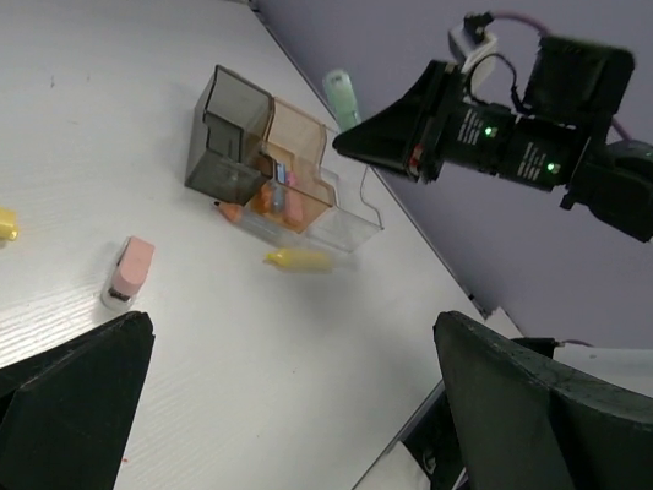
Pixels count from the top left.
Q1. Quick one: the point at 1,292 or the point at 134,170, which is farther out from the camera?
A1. The point at 134,170.

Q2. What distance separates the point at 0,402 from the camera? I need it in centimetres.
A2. Approximately 7.7 centimeters.

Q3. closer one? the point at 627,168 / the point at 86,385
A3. The point at 86,385.

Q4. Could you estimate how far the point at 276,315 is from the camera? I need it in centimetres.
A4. Approximately 50.1 centimeters.

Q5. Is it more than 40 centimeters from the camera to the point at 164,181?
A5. Yes.

